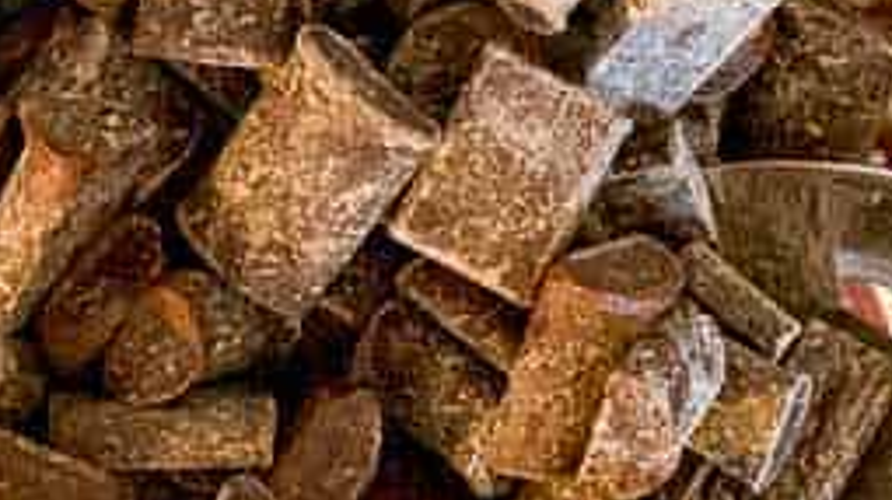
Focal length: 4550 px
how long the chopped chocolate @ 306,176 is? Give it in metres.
~0.023 metres
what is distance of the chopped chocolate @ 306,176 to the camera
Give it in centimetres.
~40.6 centimetres
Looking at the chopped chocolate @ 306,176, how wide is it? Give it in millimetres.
~15 millimetres
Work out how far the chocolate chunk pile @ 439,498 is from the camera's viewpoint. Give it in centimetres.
~42.6 centimetres
